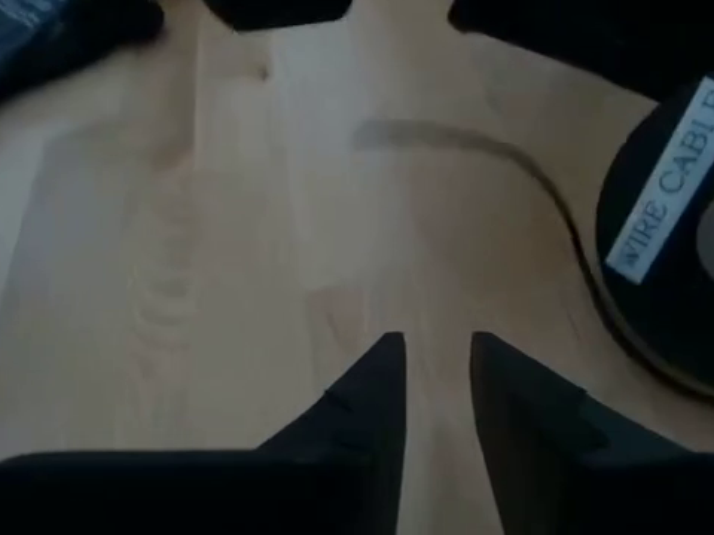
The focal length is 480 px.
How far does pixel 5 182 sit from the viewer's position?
0.261 meters

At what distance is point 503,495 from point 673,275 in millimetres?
57

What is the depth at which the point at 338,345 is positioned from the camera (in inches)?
5.98

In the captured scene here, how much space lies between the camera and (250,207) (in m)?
0.197

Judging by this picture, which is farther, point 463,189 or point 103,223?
point 103,223

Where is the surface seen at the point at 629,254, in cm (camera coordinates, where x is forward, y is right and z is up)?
(9.7, 5.8, 0.3)

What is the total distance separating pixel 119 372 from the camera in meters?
0.172

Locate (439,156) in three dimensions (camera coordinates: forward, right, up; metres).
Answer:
(0.181, 0.032, 0.042)

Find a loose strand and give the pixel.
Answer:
[507, 155]

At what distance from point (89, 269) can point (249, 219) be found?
0.071 m

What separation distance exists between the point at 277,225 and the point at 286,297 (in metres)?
0.033

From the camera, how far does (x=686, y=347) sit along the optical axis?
0.309 ft

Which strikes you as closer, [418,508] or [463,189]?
[418,508]

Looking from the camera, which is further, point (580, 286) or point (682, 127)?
point (580, 286)

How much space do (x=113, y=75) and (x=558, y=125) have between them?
0.252 m

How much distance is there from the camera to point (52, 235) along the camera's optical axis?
22.5 cm

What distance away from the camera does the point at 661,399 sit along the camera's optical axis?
0.380ft

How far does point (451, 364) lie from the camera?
0.452ft
